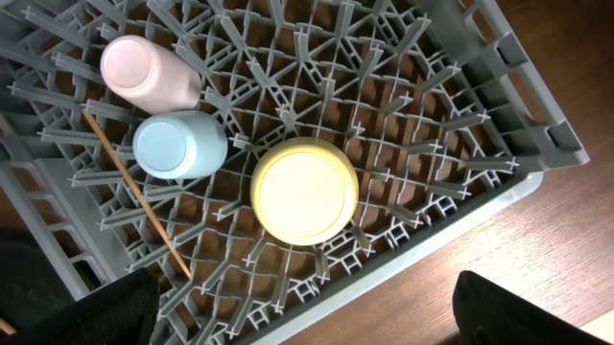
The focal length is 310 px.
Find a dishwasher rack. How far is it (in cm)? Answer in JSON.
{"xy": [537, 125], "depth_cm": 31.0}
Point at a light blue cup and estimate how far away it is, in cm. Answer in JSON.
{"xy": [177, 144], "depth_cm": 27.3}
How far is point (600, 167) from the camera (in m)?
0.381
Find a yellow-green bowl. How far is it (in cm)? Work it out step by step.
Pixel: (304, 190)
Edges: (250, 191), (358, 191)
Apparent size = 358 - 250 = 108 px
Physical size ≈ 10.5 cm
Depth = focal length × physical size / apparent size = 310 × 10.5 / 108 = 30.1 cm
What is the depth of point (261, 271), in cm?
39.0
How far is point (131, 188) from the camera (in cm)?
37.3
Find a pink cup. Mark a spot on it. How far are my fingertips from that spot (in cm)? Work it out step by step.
Where the fingertips would meet: pixel (303, 285), depth ≈ 9.5 cm
Pink cup: pixel (149, 74), depth ≈ 28.3 cm
Ahead = object depth - fingertip depth = 28.3 - 9.5 = 18.8 cm
Right of the fingertips ≈ -14.2 cm
Down from the fingertips ≈ -12.4 cm
Straight-line distance = √(ahead² + right² + down²) = √(18.8² + (-14.2)² + (-12.4)²) = 26.6 cm
